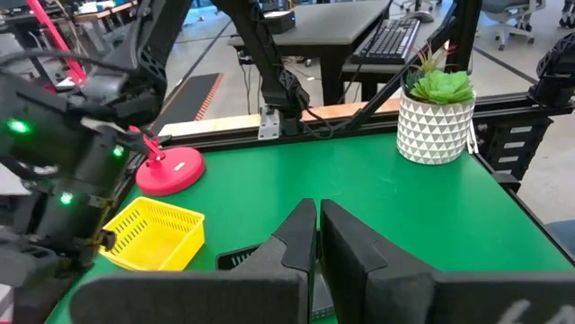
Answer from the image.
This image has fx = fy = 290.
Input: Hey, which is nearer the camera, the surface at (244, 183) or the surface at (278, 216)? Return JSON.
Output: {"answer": "surface at (278, 216)"}
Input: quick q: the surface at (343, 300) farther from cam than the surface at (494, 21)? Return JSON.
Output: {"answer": false}
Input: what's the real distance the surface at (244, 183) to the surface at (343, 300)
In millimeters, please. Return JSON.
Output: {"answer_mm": 531}
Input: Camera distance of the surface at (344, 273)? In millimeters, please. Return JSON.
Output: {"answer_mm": 75}
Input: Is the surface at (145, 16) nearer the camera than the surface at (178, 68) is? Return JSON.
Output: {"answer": true}
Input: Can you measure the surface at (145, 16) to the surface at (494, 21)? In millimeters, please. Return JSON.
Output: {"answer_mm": 4569}
